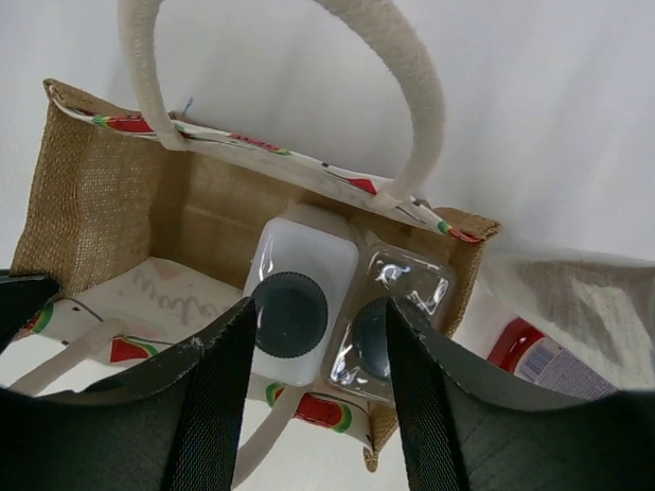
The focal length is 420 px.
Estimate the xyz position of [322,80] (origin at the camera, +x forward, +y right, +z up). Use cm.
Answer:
(32.9, -0.4, 13.1)

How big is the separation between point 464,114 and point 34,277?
313mm

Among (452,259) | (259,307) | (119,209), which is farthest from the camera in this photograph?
(119,209)

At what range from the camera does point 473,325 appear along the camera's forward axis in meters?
0.358

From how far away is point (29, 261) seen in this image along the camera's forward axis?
8.29 inches

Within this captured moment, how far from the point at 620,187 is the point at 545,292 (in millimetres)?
171

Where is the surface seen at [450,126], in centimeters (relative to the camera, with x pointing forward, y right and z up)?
(33.3, 10.0, 9.6)

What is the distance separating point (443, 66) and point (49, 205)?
288 mm

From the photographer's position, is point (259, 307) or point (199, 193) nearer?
point (259, 307)

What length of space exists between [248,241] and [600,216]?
295mm

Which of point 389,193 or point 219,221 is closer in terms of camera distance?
point 389,193

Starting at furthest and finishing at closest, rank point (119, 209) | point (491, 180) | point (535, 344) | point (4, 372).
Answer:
point (4, 372) → point (491, 180) → point (535, 344) → point (119, 209)

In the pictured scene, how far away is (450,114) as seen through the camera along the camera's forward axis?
0.332 m

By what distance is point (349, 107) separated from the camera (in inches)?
13.06

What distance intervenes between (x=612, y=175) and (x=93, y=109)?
37.5 centimetres

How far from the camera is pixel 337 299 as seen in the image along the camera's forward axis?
18.7cm

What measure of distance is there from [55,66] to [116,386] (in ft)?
1.163

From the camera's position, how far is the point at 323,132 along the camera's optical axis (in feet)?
1.097

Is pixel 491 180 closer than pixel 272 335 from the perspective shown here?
No

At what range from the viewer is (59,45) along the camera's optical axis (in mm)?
326

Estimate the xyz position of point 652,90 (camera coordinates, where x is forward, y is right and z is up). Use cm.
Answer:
(32.8, 26.1, 12.4)

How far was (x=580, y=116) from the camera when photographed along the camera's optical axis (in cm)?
33.1

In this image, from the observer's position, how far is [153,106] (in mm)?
161
